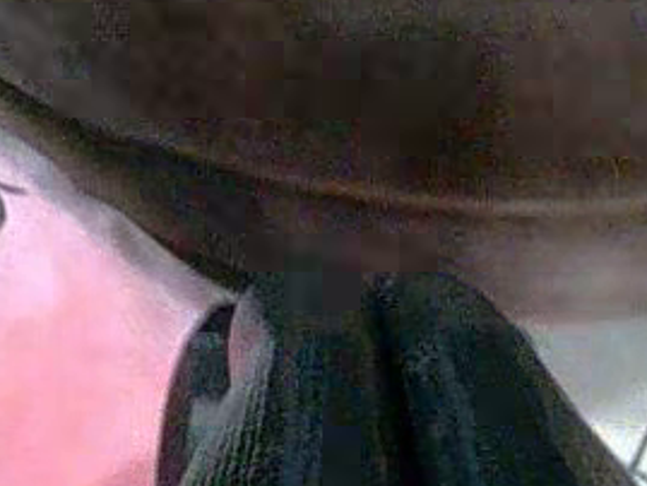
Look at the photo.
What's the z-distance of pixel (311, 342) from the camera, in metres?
0.073 metres.
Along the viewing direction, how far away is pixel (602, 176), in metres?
0.337 metres.
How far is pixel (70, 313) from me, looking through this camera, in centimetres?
35.6 centimetres.
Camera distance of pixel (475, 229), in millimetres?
389 millimetres.
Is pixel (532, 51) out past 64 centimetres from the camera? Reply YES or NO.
NO.
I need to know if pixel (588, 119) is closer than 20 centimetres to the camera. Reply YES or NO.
NO.
